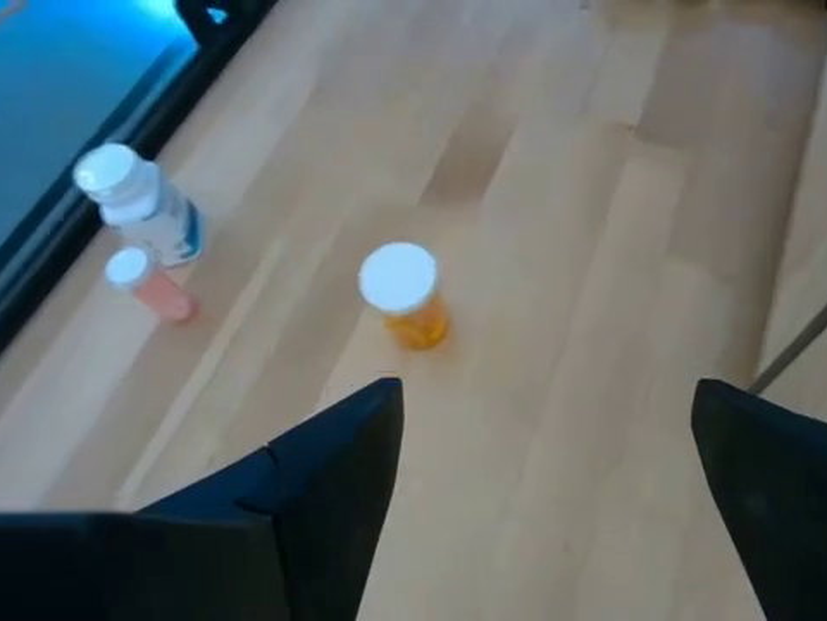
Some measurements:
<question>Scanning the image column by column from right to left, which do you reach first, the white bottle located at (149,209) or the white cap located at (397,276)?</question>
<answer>The white cap</answer>
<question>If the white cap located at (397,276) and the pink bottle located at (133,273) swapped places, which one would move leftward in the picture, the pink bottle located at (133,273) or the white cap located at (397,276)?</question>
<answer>The white cap</answer>
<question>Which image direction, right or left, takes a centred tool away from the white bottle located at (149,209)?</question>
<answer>Right</answer>
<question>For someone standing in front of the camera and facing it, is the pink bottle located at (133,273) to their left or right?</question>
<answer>Right</answer>
